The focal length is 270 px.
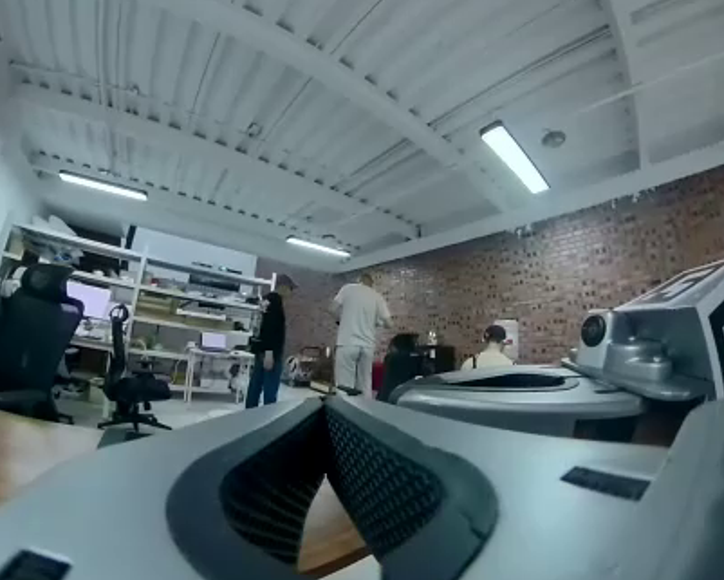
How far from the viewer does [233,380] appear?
3617 mm

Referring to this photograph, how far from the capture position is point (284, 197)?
3532 mm

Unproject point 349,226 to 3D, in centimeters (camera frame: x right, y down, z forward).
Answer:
(-20.0, -104.0, 440.1)

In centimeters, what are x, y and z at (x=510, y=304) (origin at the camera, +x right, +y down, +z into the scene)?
(177.8, 20.5, 315.1)

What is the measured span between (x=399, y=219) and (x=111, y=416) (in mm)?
4431

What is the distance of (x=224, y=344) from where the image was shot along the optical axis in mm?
3372

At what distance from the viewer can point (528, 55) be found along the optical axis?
4.501 ft

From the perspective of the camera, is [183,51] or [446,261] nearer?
[183,51]

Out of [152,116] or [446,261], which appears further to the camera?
[446,261]

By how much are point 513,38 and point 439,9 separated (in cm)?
56.6

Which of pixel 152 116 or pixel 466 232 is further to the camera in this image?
pixel 466 232

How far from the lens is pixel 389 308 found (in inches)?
181.40

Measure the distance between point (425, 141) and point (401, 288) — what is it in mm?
2631

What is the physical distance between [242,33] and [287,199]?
8.299ft

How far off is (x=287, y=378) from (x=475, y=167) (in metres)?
5.175

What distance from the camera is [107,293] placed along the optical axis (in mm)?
2370

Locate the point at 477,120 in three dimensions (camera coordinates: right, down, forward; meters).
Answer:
(1.067, -1.467, 2.076)

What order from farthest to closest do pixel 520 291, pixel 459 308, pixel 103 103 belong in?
pixel 459 308, pixel 520 291, pixel 103 103

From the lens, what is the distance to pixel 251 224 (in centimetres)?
412.8

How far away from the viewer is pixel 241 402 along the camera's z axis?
3.543m

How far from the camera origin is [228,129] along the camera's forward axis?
7.141ft

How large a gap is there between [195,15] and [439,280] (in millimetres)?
3948

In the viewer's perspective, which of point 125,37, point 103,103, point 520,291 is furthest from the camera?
point 520,291
